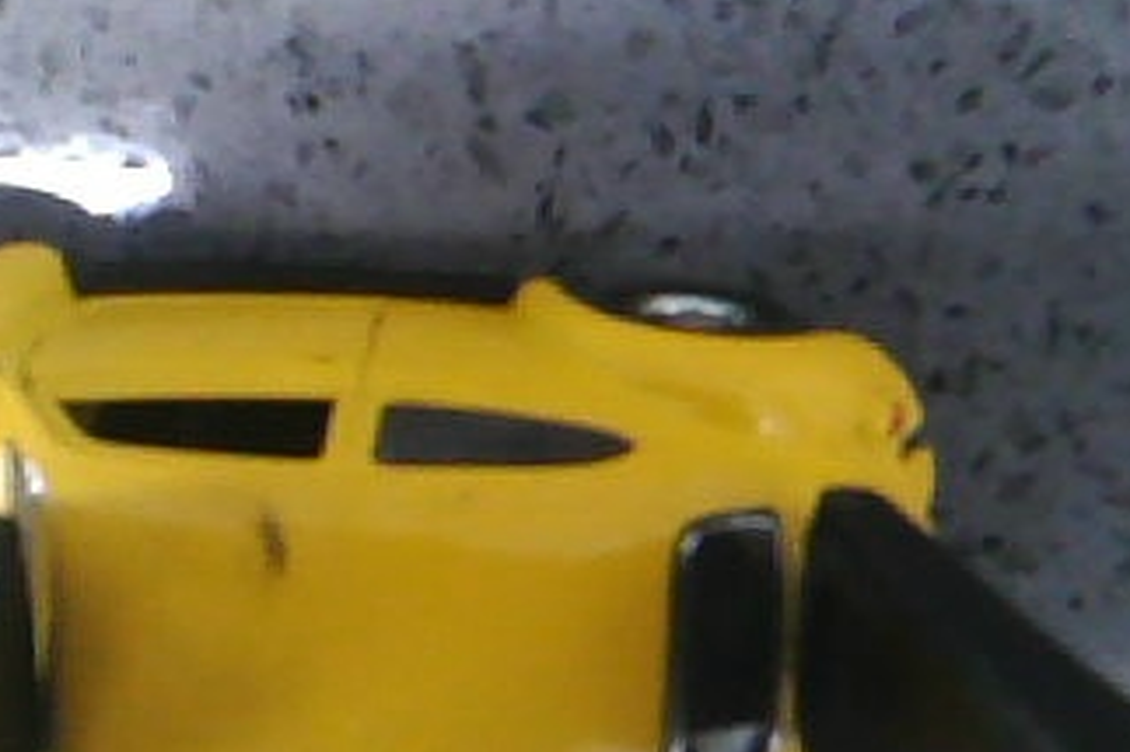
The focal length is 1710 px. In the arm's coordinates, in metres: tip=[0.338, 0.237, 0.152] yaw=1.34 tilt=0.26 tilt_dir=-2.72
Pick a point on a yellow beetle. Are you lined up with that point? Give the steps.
Yellow beetle: at (411, 582)
Spot straight below the gripper: (444, 634)
Offset right in the picture ≈ -0.001 m
Offset up in the picture ≈ 0.006 m
Picture right, in the arm's axes = (cos(yaw), sin(yaw)) = (cos(1.34), sin(1.34)) = (0.229, 0.973)
Picture up, in the arm's axes = (-sin(yaw), cos(yaw)) = (-0.973, 0.229)
Move = offset right × picture right + offset up × picture up = -0.001 × (0.229, 0.973) + 0.006 × (-0.973, 0.229) = (-0.006, 0.000) m
New position = tip + move = (0.338, 0.237) + (-0.006, 0.000) = (0.332, 0.237) m
Distance to move = √((-0.006)² + 0.000²) = 0.006 m
Lined up (within 0.02 m)? 0.006 < 0.02, so yes
